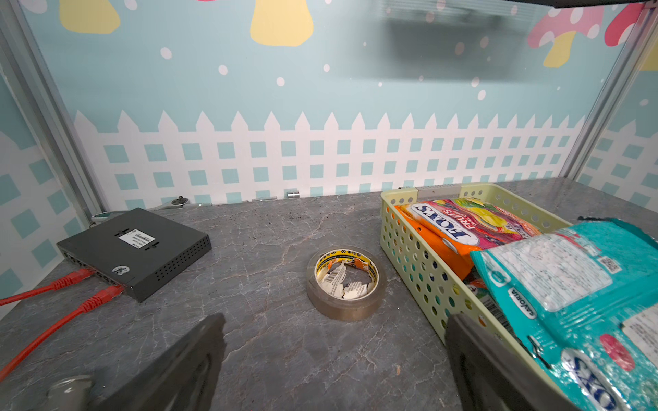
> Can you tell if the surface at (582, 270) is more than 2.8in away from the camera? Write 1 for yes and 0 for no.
1
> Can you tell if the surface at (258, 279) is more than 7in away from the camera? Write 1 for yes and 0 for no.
1
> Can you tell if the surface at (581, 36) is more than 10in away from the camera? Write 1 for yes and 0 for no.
1
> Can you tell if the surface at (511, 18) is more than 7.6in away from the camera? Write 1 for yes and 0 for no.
1
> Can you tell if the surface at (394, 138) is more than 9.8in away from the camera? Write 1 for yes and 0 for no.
1
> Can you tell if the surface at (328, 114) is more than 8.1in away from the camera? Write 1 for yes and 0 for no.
1
